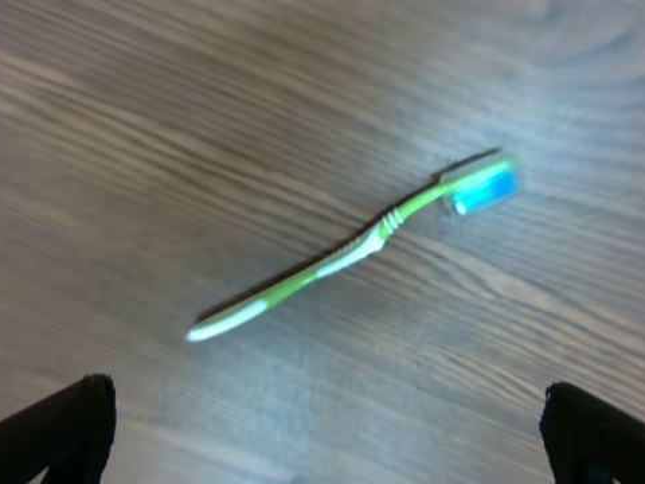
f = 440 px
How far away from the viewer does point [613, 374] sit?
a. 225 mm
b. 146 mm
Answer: a
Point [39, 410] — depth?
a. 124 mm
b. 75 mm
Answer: b
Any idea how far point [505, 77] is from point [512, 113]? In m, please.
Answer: 0.017 m
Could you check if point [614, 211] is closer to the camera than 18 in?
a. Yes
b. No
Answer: a
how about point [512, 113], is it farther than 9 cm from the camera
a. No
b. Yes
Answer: b
